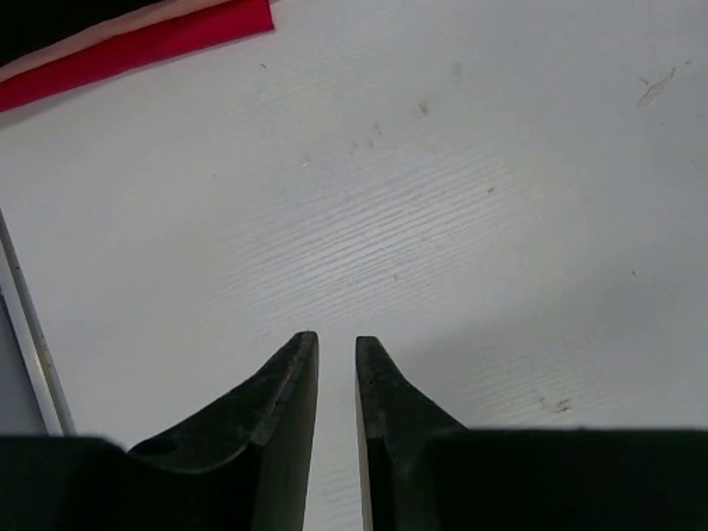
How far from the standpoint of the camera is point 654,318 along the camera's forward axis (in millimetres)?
304

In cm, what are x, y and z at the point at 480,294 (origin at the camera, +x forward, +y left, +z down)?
(31.7, -7.3, 1.7)

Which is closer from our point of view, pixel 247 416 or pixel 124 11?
pixel 247 416

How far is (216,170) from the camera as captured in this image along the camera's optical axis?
0.340 meters

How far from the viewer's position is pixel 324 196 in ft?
1.085

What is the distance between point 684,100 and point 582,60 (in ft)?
0.200

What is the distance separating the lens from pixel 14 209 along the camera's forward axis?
1.165 ft

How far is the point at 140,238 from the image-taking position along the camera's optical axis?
344mm

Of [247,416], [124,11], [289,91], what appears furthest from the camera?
[289,91]

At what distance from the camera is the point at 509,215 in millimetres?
317

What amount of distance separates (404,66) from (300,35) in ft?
0.219

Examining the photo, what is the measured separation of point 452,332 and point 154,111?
0.229 metres

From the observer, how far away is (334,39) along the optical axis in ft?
1.098

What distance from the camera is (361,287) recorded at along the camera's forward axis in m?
0.325

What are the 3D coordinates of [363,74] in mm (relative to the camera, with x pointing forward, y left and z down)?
(332, -6, -114)

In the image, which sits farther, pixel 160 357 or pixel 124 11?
pixel 160 357

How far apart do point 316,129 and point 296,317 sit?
0.373ft

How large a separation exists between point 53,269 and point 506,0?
324mm

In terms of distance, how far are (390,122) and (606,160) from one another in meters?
0.126

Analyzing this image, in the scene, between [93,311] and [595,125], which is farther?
[93,311]

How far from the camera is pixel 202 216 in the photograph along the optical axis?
1.114 ft

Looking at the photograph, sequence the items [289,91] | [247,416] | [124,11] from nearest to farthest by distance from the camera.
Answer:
[247,416] → [124,11] → [289,91]

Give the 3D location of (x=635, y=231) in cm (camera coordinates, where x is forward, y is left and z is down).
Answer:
(30.8, -15.9, -1.9)
